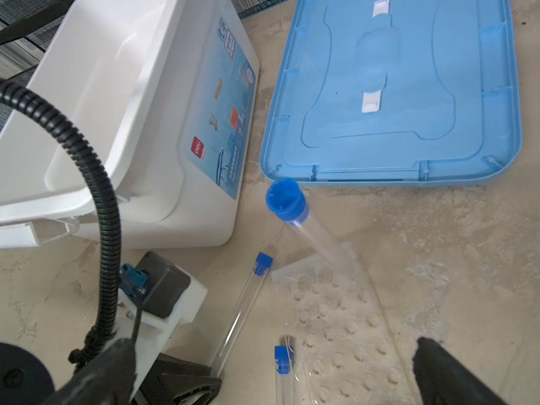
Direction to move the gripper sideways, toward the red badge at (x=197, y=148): left.
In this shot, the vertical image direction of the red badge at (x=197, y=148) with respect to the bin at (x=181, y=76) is down.
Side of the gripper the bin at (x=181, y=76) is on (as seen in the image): left
